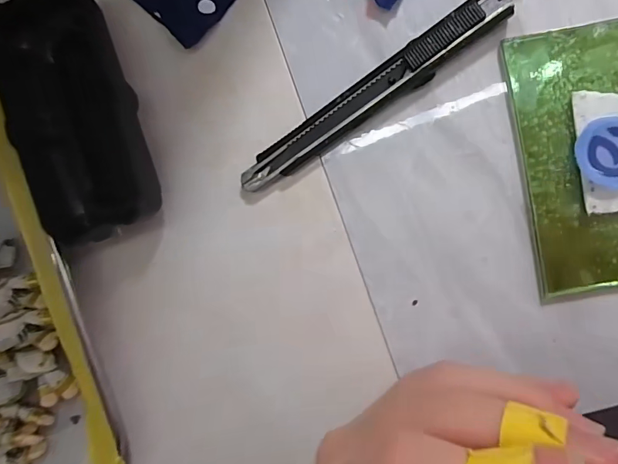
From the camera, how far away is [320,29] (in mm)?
184

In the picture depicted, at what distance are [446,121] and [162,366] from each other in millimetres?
177

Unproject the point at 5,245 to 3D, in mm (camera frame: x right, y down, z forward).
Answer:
(-148, 5, 237)

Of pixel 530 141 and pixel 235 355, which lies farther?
pixel 235 355

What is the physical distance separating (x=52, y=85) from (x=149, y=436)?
17.8 cm

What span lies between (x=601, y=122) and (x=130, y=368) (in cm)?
23.7

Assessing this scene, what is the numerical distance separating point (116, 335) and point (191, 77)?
0.127m

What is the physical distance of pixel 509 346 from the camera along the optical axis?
0.179 metres

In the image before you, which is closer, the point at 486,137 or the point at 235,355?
the point at 486,137

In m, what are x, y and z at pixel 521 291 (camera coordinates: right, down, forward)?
(0.090, 0.024, 0.174)

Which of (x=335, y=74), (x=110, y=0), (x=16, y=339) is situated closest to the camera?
(x=335, y=74)

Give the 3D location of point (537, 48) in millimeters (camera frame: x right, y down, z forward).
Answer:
(92, -74, 156)

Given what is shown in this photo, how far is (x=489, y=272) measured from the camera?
0.579ft

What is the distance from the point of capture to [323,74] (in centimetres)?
18.7

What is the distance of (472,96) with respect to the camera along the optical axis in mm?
170

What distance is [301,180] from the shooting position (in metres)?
0.196

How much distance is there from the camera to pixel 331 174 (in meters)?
0.192

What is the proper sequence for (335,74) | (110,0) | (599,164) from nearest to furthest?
(599,164) → (335,74) → (110,0)

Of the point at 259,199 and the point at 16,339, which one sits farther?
the point at 16,339

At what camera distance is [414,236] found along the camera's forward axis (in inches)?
7.23

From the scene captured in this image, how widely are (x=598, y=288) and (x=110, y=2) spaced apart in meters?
0.249

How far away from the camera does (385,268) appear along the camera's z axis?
19.0 centimetres
